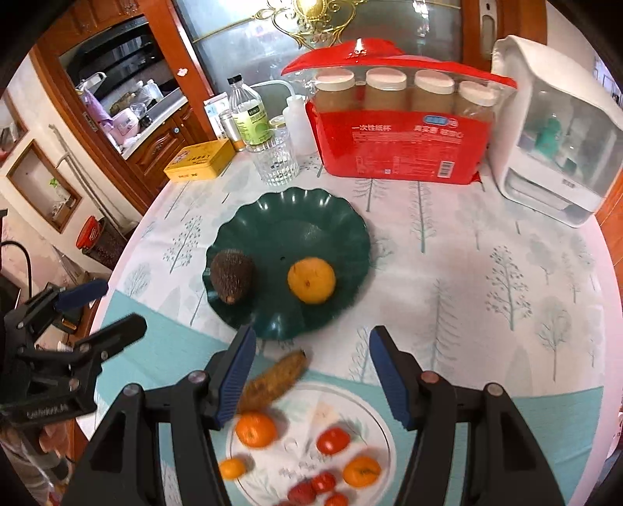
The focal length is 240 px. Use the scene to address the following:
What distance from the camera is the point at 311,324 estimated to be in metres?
0.269

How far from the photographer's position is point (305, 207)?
14.38 inches

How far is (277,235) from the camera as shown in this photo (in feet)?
1.180

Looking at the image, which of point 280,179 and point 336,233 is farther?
point 280,179

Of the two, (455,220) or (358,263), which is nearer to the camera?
(358,263)

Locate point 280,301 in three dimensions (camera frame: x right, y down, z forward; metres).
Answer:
(-0.042, 0.043, 0.306)

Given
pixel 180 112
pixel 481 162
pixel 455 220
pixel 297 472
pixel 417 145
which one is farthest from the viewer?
pixel 180 112

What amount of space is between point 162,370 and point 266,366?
0.183m

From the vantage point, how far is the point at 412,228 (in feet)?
1.069

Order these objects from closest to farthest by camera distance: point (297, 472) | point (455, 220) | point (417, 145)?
point (297, 472) → point (417, 145) → point (455, 220)

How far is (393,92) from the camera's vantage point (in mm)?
230

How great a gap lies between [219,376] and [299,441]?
216 mm

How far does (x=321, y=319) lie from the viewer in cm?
26.8

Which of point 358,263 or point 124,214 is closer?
point 358,263

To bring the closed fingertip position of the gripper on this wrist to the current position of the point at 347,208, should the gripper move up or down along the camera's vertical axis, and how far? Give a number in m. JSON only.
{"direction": "up", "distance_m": 0.122}

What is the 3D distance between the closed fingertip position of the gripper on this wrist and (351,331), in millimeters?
158

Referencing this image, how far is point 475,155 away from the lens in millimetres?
277

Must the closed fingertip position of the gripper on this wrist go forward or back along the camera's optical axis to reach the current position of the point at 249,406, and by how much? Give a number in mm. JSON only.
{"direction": "forward", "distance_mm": 95}

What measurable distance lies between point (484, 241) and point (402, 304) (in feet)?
0.567

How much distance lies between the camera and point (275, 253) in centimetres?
34.3

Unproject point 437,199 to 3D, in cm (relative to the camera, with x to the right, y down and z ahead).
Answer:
(20.7, -11.4, 34.3)

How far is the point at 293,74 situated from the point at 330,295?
30.6 cm

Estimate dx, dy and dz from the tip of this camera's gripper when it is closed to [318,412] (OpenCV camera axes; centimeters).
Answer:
(0.6, 12.9, 10.6)

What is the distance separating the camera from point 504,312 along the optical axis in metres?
0.236

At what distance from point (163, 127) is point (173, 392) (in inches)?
64.23

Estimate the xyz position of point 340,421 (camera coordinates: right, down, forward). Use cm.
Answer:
(3.1, 17.3, 22.6)
